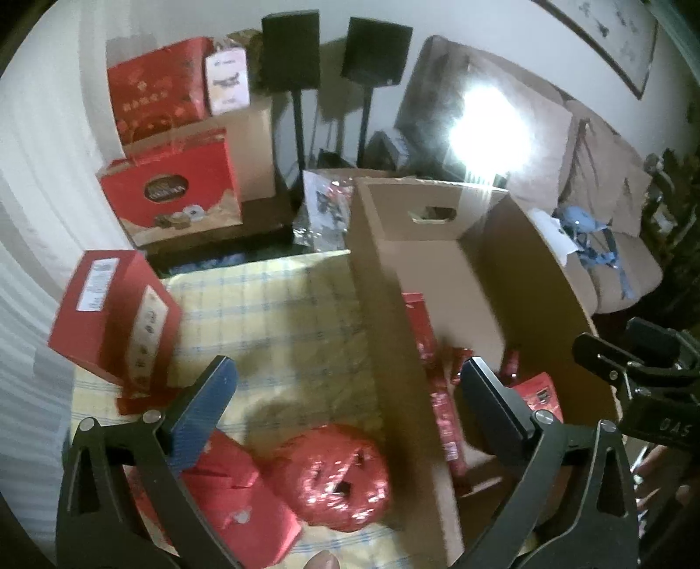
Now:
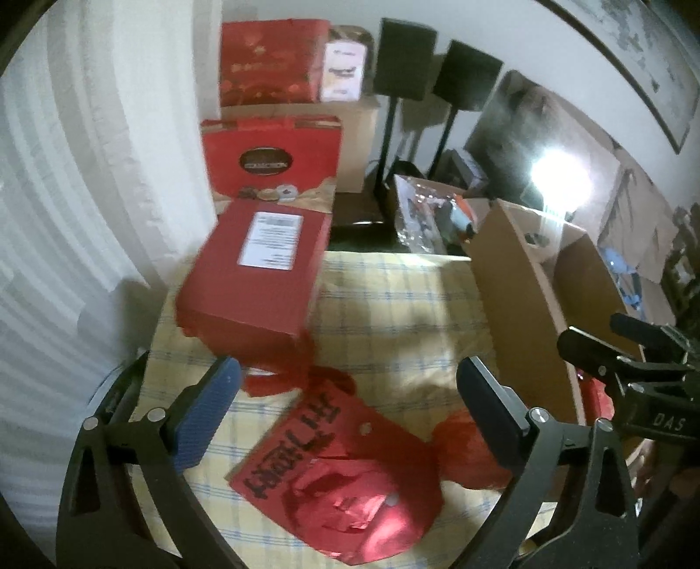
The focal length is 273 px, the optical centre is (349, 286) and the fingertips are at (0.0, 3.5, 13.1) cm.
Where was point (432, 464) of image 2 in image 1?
[269, 485]
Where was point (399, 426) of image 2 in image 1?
[242, 446]
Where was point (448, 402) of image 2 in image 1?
[301, 421]
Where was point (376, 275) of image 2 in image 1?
[233, 290]
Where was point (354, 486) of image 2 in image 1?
[216, 501]
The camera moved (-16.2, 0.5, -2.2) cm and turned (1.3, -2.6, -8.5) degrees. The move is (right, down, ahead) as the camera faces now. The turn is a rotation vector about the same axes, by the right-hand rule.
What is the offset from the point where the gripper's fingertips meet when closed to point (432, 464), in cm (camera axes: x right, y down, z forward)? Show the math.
Same point in image 1: (269, 485)
Lens distortion: too large to triangulate
Estimated depth ≈ 21.0 cm
Right of the camera ≈ 7.9 cm
Down from the camera ≈ 16.9 cm
From the fingertips = (right, down, depth) - fingertips = (7.9, 16.9, 21.0) - (0.0, 3.5, 13.1) = (7.9, 13.4, 7.9) cm
If I closed now, would that point be between the fingertips? no
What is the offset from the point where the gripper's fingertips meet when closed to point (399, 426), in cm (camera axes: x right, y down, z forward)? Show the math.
Same point in image 1: (242, 446)
Lens distortion: too large to triangulate
Estimated depth ≈ 22.8 cm
Right of the camera ≈ 4.7 cm
Down from the camera ≈ 13.2 cm
From the fingertips = (right, down, depth) - fingertips = (4.7, 13.2, 22.8) - (0.0, 3.5, 13.1) = (4.7, 9.7, 9.7) cm
If I closed now, would that point be between the fingertips? no
